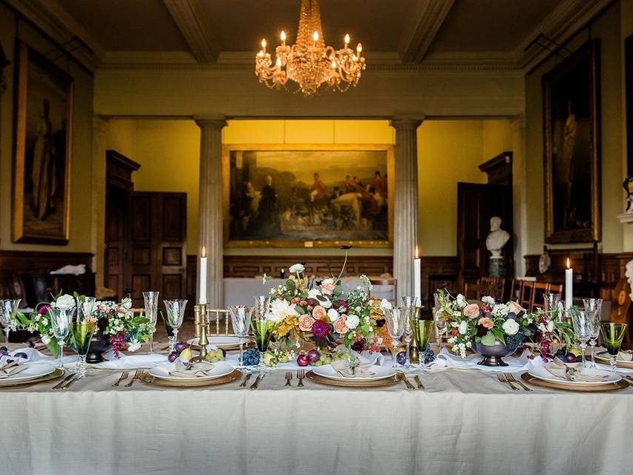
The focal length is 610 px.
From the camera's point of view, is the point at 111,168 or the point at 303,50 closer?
the point at 303,50

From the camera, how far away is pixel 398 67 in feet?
29.2

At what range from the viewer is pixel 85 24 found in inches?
303

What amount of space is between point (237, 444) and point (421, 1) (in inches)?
240

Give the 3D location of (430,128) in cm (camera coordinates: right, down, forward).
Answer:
(220, -213, 1191)

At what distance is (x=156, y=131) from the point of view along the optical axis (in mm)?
11773

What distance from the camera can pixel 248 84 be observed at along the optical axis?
8.93 meters

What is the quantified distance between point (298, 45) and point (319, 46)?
19cm

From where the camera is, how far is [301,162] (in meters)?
11.6

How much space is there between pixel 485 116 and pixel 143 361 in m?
7.58

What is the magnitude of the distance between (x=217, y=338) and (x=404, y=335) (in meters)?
1.21

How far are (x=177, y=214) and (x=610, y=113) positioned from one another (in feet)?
23.9

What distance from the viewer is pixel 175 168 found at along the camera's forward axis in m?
11.8

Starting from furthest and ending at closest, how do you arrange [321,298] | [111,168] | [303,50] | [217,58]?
1. [111,168]
2. [217,58]
3. [303,50]
4. [321,298]

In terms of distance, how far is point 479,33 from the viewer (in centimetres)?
797

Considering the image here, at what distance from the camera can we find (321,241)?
11.5m

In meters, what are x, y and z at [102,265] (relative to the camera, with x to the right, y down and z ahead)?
(-3.24, 0.42, 9.17)

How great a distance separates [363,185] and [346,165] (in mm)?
503

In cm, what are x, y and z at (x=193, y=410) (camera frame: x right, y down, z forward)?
(-41, 57, 199)

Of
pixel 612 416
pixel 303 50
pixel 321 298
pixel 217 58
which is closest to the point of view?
pixel 612 416

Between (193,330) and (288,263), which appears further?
(288,263)

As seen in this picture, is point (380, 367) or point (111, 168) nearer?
point (380, 367)

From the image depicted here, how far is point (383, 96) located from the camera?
29.3ft
